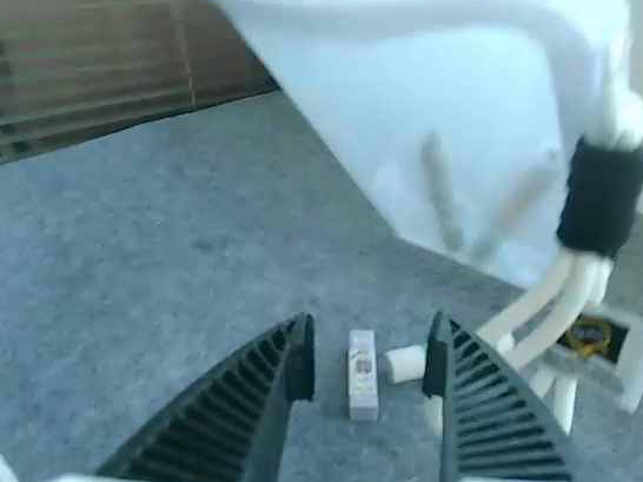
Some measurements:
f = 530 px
[INFO] distant one of the surface at (125, 59), the surface at (167, 438): surface at (125, 59)
[INFO] 3D dist the surface at (251, 90) to the surface at (624, 414) (inches): 24.6
[INFO] farther one between the surface at (624, 414) and the surface at (178, 136): surface at (178, 136)
[INFO] closer one (the surface at (251, 90), the surface at (496, 414)): surface at (496, 414)
[INFO] range to the surface at (44, 321) (inches): 15.4
